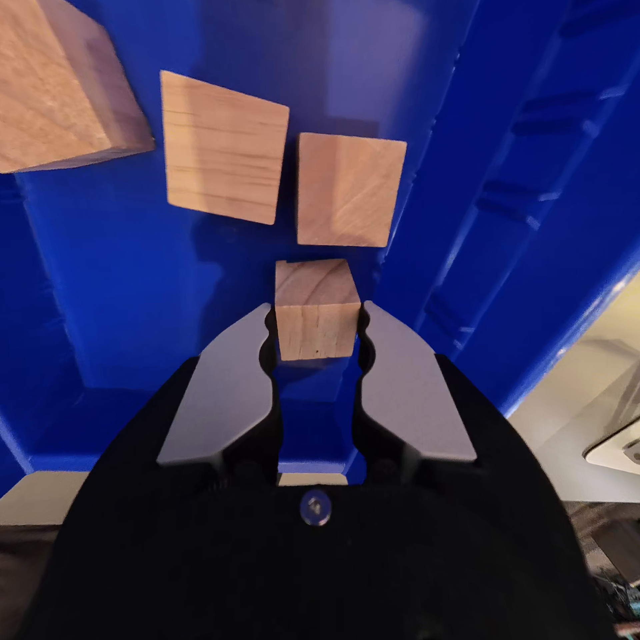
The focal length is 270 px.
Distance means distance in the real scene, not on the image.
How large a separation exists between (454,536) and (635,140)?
94mm

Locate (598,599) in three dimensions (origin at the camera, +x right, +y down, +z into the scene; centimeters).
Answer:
(4.5, 4.5, 4.3)

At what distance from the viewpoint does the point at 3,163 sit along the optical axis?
0.087 metres

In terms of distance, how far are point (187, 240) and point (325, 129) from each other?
89 millimetres

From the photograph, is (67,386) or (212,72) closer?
(212,72)

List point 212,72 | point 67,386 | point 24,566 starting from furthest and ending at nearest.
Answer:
point 24,566 > point 67,386 > point 212,72

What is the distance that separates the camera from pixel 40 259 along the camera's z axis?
139mm

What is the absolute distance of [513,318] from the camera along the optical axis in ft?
0.281

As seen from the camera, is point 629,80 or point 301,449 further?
point 301,449

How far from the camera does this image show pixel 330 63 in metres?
0.112

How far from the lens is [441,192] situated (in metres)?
0.119

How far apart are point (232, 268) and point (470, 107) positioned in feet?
0.433

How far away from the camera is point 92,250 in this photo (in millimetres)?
141

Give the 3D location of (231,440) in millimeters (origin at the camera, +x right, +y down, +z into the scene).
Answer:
(-22, 29, 66)

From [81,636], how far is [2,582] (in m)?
0.480

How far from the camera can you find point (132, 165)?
12.3 cm

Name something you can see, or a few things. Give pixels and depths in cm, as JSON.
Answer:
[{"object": "bin", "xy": [114, 277], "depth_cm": 15.0}]

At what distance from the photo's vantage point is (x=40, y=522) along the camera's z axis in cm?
28.5
